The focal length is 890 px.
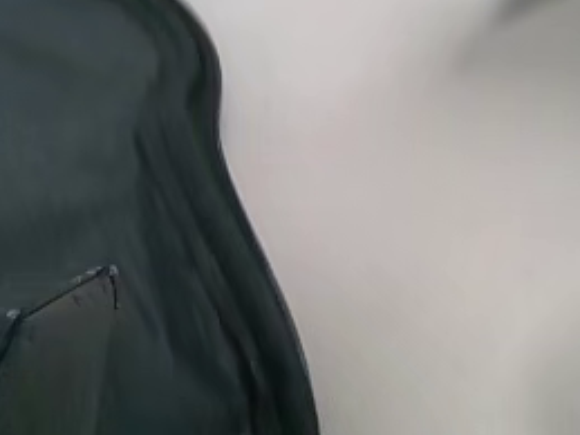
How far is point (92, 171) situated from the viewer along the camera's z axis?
192mm

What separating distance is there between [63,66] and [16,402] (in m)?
0.16

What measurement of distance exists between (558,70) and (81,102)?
4.49 inches

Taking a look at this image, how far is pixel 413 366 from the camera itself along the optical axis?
5.91 inches

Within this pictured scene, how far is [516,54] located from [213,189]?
8.6 cm

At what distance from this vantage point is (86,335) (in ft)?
0.31

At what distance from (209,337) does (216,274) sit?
0.01 m

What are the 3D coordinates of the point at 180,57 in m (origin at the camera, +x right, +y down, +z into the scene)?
(-0.027, -0.040, 0.224)

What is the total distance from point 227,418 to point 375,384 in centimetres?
2.5

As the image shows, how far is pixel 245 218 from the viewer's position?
7.02 inches

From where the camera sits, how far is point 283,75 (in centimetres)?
22.3

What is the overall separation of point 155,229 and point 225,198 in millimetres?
16

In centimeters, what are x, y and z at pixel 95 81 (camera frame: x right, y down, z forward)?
(-4.7, -3.3, 21.9)

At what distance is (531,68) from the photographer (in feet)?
0.69

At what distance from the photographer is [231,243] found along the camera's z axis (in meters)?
0.17

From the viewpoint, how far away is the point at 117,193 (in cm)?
18.5

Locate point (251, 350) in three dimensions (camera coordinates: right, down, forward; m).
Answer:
(-0.006, 0.023, 0.153)

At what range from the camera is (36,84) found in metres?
0.22
